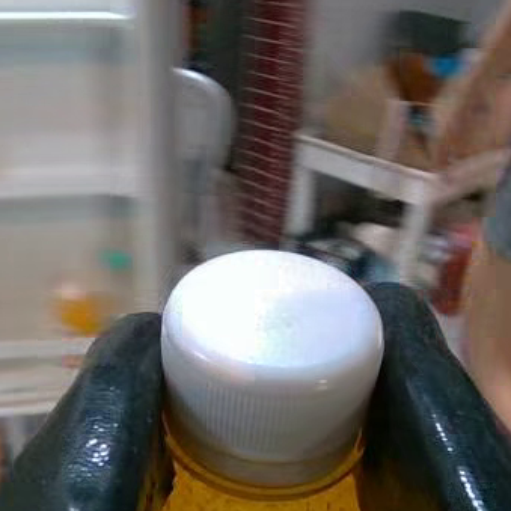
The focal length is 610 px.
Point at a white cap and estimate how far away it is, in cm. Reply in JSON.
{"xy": [272, 344], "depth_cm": 7.2}
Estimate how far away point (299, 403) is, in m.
0.069
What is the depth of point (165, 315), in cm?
8.0
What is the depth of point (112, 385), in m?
0.071
